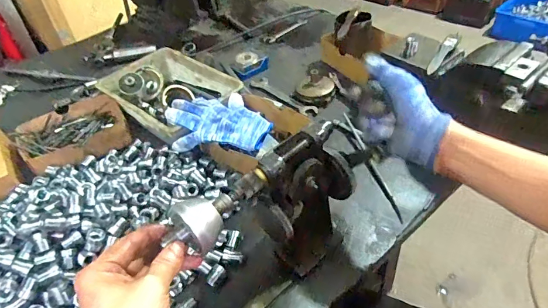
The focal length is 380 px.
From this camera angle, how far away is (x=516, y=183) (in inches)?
15.25

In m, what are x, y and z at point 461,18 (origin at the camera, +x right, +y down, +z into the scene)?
(1.142, -0.829, 2.335)

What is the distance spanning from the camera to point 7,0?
6.252 ft

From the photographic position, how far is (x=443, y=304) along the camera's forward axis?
1.05 meters

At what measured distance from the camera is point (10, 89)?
2.800 feet

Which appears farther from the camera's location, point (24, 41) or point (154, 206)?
point (24, 41)

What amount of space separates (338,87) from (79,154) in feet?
1.63

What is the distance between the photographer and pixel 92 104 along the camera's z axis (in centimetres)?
74.0

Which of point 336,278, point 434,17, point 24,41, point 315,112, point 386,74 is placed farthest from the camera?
point 434,17

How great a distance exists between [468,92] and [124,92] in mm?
605

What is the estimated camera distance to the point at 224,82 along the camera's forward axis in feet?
2.39

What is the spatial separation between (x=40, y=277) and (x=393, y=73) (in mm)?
453

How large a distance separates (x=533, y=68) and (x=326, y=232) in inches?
14.12

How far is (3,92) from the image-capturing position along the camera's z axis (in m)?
0.84

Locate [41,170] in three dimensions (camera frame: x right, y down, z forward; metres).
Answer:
(-0.376, 0.027, 0.621)

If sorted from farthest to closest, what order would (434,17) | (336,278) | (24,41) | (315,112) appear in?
(434,17)
(24,41)
(315,112)
(336,278)

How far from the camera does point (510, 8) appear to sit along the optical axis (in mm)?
2205

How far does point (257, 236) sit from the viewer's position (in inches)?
20.16

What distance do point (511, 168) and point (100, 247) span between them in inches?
18.50

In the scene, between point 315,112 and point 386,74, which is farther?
point 315,112

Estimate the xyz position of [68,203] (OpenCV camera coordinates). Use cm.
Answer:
(-25.9, 6.2, 48.2)

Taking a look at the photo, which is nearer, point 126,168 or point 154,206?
point 154,206

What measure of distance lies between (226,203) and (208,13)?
2.616ft
